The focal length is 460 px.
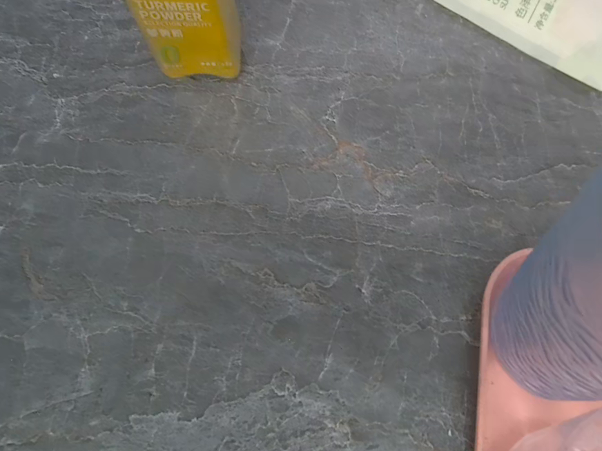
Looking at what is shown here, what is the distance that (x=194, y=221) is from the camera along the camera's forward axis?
0.887 feet

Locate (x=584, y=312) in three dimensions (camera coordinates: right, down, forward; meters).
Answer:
(0.085, 0.025, 0.123)

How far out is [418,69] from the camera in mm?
298

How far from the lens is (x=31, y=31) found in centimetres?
32.2

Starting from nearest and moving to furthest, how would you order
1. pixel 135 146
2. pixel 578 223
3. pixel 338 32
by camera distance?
pixel 578 223, pixel 135 146, pixel 338 32

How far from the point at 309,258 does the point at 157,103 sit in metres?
0.124

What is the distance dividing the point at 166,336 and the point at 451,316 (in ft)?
0.459

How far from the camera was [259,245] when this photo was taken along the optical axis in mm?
262

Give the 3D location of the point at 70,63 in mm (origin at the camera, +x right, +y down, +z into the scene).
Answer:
(-123, -87, 312)

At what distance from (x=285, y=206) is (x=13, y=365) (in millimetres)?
134

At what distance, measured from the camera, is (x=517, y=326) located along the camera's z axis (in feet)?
0.602

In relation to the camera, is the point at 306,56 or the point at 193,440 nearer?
the point at 193,440

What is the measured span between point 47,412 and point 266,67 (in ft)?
0.647

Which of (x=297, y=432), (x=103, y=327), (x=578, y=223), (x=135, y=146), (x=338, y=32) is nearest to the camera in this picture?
(x=578, y=223)

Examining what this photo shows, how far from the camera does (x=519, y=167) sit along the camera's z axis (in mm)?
267

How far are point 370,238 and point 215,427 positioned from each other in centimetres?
11.1

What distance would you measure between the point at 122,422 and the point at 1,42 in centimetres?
21.4

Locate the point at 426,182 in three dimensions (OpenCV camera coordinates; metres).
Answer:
(0.075, -0.024, 0.268)

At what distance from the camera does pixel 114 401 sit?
24.2cm

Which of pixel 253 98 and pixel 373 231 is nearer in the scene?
pixel 373 231

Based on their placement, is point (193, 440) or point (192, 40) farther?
point (192, 40)

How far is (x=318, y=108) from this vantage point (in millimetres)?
291

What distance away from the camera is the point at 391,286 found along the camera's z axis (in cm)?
24.7
